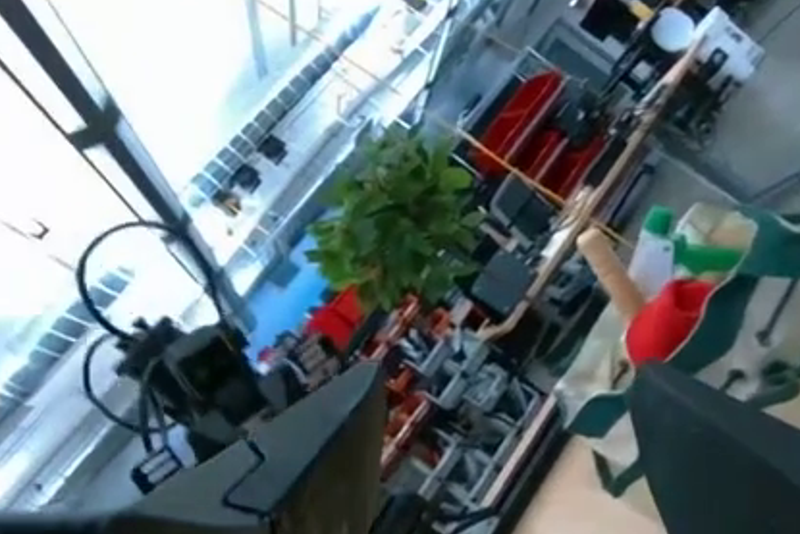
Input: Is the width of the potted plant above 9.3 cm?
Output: yep
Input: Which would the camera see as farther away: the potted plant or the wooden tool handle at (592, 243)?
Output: potted plant
